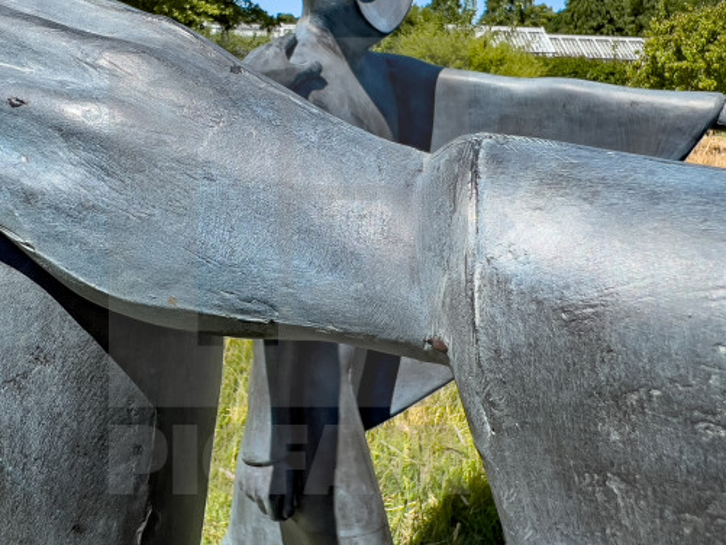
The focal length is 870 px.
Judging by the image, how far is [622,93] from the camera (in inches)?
83.1

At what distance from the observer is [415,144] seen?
2.45 m

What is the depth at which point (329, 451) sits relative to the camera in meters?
2.48

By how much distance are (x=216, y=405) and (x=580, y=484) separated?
44 centimetres

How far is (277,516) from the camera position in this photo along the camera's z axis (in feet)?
7.94

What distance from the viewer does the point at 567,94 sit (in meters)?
2.10

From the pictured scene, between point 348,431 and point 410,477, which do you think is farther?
point 410,477

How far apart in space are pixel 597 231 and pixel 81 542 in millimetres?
493

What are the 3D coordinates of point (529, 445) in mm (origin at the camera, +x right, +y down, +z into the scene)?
(96, 100, 535)

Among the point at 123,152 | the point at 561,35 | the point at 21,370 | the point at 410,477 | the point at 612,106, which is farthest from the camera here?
the point at 561,35

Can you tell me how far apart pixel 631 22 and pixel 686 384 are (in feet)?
139

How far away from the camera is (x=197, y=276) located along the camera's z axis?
1.90 feet

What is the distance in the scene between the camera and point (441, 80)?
240 cm

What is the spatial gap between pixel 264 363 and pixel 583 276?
6.46 ft

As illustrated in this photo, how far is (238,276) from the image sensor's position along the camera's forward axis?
0.58 metres

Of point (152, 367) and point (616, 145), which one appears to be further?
point (616, 145)

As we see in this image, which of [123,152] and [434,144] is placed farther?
[434,144]

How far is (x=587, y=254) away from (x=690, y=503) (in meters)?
0.14

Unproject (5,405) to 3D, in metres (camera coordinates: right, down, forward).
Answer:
(-0.28, 0.10, 0.68)

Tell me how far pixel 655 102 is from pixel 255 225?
5.63 ft

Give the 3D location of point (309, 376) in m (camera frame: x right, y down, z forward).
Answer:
(-0.15, 0.28, 2.42)

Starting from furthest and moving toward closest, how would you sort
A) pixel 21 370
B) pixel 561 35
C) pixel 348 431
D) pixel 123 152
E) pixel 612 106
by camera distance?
pixel 561 35 > pixel 348 431 > pixel 612 106 > pixel 21 370 > pixel 123 152

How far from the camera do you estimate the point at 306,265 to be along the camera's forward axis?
1.88 feet
